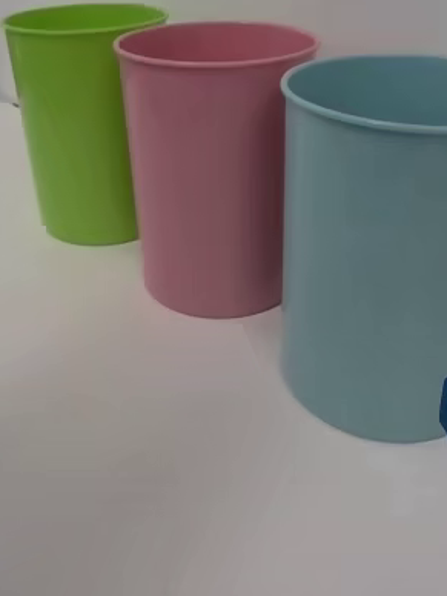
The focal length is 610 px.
depth to the spot at (412, 495) ... 38.7 cm
the spot at (92, 182) or the light blue bin at (413, 241) in front ... the light blue bin at (413, 241)
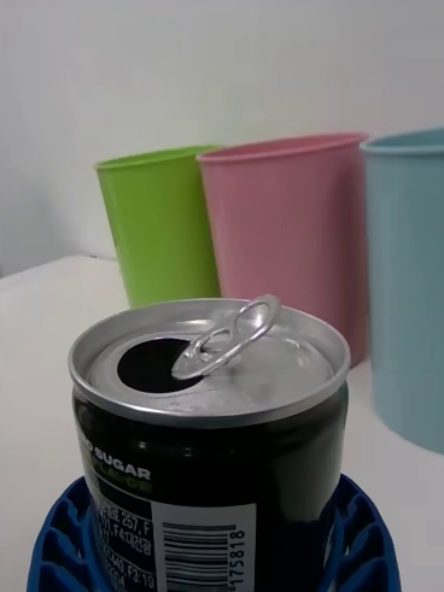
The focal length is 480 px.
depth to the spot at (76, 236) ... 105.5 cm
the spot at (66, 154) or the spot at (384, 426) in front ... the spot at (384, 426)
